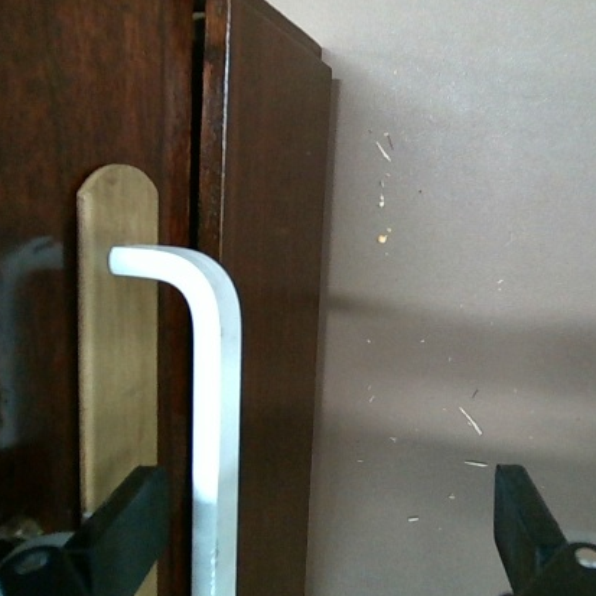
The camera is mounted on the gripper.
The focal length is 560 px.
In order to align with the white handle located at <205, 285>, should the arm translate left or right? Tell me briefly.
With the gripper as reference, the white handle located at <205, 285> sits to the left.

